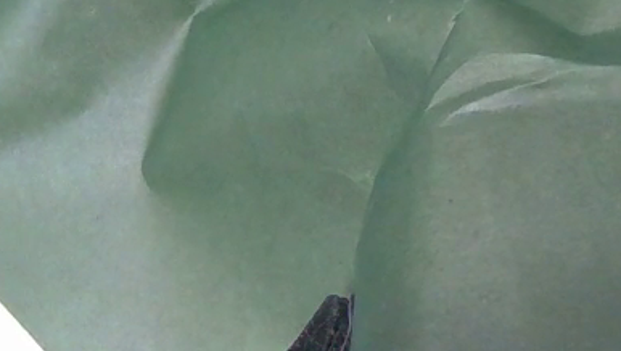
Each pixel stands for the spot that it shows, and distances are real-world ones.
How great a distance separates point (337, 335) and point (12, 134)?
192 mm

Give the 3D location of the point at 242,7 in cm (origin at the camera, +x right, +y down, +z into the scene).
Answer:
(-2.2, -5.7, 24.1)

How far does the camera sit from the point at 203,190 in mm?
233

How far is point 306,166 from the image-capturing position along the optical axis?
0.219 metres

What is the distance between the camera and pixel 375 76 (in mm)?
217

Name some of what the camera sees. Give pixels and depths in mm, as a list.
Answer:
- crumpled green bag (240, 73): 234 mm

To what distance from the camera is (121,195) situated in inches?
9.71

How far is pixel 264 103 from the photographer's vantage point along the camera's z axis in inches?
8.97

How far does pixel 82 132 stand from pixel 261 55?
2.89 inches

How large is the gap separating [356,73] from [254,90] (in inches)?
1.36

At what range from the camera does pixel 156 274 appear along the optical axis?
234 millimetres

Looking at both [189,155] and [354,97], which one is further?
[189,155]

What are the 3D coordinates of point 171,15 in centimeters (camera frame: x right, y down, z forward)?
(-4.7, -5.5, 25.0)

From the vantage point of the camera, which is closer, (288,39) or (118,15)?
(288,39)

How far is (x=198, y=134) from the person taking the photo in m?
0.237

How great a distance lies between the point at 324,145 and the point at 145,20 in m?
0.083

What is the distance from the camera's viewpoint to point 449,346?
9.6 cm
